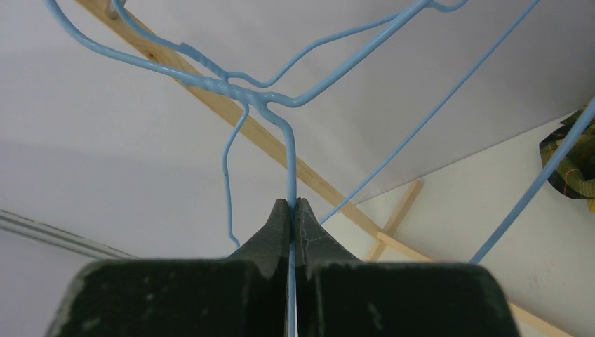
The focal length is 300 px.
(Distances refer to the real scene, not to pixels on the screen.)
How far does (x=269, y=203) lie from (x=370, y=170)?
9.46 inches

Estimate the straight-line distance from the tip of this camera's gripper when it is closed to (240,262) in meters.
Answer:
0.114

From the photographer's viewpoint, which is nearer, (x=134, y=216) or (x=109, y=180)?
(x=109, y=180)

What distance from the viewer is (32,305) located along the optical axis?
68.6 cm

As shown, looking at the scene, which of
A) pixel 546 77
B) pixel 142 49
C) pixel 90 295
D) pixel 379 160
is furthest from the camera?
pixel 379 160

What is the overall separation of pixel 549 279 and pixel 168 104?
0.622m

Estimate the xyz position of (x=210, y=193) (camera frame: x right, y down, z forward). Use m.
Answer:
(-0.189, 0.053, 0.669)

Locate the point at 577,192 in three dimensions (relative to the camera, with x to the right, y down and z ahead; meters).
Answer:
(0.352, 0.028, 0.376)

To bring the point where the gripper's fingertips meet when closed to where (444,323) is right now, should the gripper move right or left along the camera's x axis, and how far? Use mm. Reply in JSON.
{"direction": "right", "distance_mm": 17}

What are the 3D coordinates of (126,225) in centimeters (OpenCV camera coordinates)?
(-42.7, 14.0, 76.0)

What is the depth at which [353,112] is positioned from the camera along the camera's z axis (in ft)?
1.671

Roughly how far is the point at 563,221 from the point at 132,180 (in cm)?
76.0

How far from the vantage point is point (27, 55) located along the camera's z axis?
16.87 inches

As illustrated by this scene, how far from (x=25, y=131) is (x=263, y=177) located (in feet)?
1.413

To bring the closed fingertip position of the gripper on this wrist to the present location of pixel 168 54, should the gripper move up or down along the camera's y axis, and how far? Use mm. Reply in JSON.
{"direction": "up", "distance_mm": 134}

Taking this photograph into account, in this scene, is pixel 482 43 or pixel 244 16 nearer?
pixel 244 16

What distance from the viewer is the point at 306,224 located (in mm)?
106

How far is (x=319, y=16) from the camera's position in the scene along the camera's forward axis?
0.394 metres

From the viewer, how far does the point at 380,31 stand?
1.330 ft

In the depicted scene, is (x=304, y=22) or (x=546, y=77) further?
(x=546, y=77)

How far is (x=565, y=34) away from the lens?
413 millimetres

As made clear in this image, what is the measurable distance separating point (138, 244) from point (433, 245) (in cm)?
74.9

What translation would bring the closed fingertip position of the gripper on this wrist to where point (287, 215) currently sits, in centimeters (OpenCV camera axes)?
(-0.2, 0.1, -3.2)

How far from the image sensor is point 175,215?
734 mm

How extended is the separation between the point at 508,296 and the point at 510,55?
1.144ft

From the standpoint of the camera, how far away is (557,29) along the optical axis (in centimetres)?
40.8

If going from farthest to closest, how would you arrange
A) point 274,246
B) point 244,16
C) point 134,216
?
point 134,216 → point 244,16 → point 274,246
